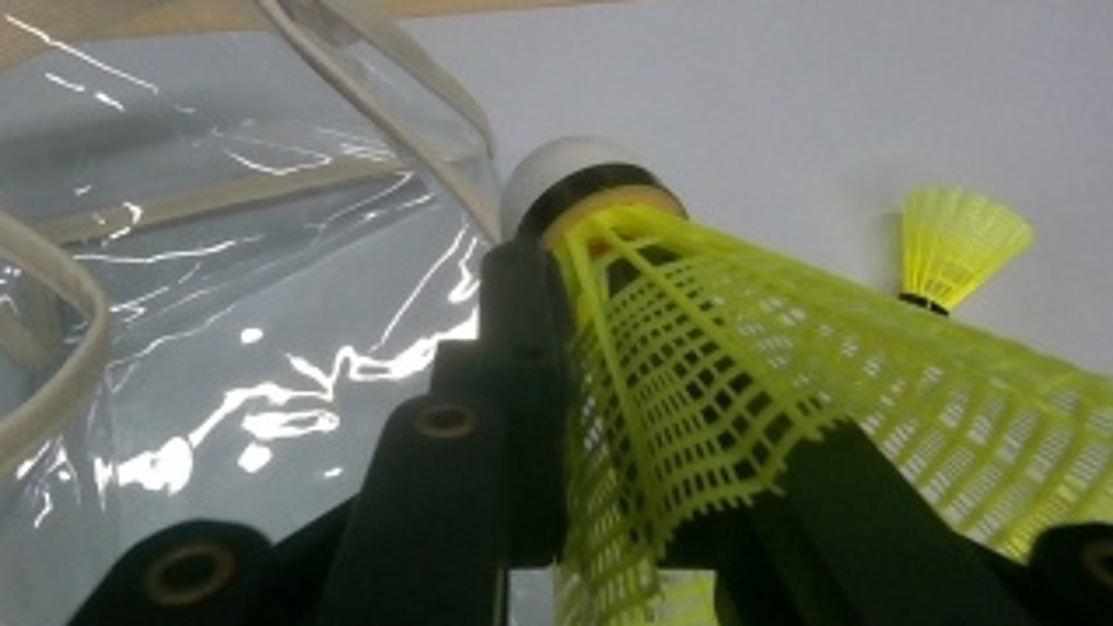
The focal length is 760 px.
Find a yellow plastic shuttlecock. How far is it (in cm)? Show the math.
Pixel: (964, 232)
Endpoints: (964, 299), (968, 191)
Size in the image = sqrt((968 - 964)^2 + (299 - 191)^2) = 108 px
Physical size ≈ 5.7 cm
Distance = focal length * physical size / size in the image = 760 * 5.7 / 108 = 40.1 cm
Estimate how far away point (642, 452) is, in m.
0.08
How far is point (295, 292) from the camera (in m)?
0.33
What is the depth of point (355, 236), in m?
0.34
